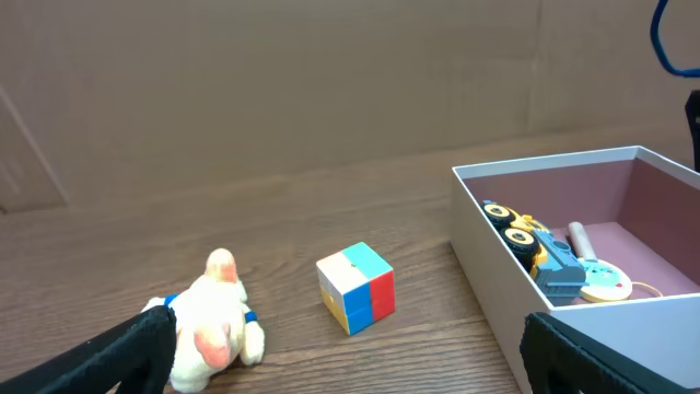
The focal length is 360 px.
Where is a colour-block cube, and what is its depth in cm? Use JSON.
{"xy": [356, 274], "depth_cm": 29.1}
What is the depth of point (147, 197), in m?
0.579
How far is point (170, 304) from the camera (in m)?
0.275
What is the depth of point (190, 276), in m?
0.388
